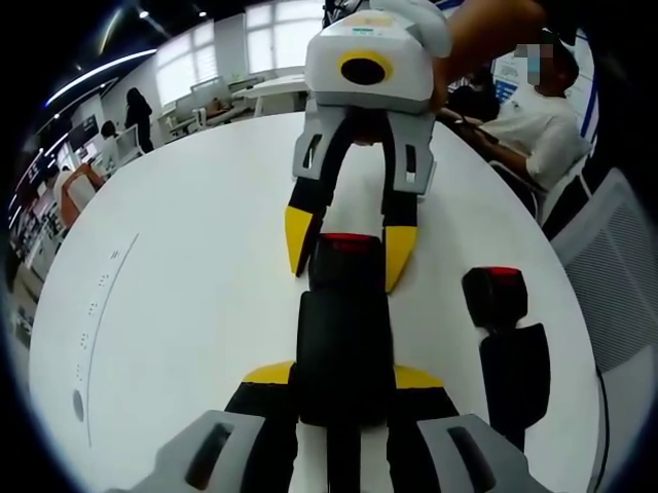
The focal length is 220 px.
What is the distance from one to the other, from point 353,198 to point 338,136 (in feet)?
0.288

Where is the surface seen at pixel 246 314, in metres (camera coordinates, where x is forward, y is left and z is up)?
(0.142, 0.065, -0.036)

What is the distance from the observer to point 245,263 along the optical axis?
0.556 ft

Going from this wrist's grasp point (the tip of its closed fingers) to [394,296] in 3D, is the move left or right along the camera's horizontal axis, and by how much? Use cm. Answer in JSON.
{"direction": "right", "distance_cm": 3.7}

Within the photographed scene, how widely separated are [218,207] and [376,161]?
0.713 feet

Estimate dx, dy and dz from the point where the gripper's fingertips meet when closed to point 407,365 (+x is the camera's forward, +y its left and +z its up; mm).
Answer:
(8, -41, -6)

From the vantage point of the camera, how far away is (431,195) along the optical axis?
0.236 metres

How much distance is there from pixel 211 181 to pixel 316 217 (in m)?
0.211

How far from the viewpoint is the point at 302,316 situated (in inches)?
4.67

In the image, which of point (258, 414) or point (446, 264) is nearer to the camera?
point (258, 414)

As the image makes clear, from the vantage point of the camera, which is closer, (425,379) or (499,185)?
(425,379)

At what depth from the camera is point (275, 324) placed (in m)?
0.139

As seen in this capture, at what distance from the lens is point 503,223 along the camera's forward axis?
0.215 meters

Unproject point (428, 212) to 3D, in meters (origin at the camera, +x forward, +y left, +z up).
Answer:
(0.216, -0.096, 0.056)

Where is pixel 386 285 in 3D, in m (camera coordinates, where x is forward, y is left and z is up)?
(0.151, -0.034, -0.014)

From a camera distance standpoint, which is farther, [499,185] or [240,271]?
[499,185]

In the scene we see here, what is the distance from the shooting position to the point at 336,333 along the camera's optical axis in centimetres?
10.9

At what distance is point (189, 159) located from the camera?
31.9cm

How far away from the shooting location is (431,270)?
170mm

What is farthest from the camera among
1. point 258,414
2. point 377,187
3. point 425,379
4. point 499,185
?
point 499,185

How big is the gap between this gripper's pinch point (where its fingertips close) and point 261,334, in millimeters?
59

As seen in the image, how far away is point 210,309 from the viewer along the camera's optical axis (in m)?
0.142

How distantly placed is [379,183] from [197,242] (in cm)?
21.3

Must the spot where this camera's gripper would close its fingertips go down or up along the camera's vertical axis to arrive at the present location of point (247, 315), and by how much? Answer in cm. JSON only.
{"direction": "up", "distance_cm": 2.2}

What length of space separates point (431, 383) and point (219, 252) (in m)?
0.189

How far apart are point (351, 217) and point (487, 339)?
0.523 feet

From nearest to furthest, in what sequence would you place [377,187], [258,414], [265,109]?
1. [258,414]
2. [377,187]
3. [265,109]
